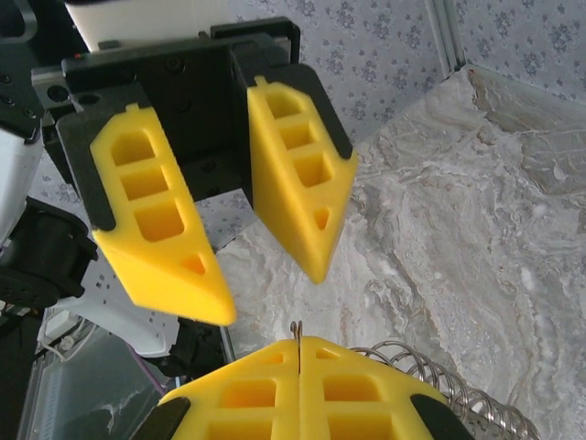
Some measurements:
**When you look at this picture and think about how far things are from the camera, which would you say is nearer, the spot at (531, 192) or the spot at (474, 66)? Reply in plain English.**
That's the spot at (531, 192).

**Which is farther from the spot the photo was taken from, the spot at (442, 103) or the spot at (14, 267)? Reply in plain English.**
Farther: the spot at (442, 103)

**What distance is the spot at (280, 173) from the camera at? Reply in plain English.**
Roughly 108 mm from the viewpoint.

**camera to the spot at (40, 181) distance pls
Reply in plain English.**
That's 669 mm.

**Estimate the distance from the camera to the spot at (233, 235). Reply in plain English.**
Roughly 905 mm.

